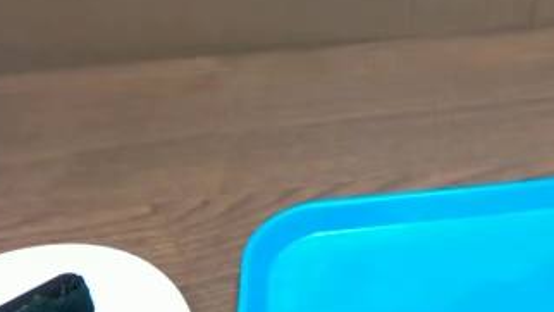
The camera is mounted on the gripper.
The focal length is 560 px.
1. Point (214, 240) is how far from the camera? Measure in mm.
374 millimeters
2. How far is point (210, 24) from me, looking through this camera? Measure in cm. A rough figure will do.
60 centimeters
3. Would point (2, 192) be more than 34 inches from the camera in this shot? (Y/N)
N
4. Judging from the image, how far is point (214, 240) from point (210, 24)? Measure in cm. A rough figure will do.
30 centimeters
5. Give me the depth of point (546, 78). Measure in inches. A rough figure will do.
20 inches
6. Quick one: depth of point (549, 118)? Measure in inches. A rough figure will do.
18 inches
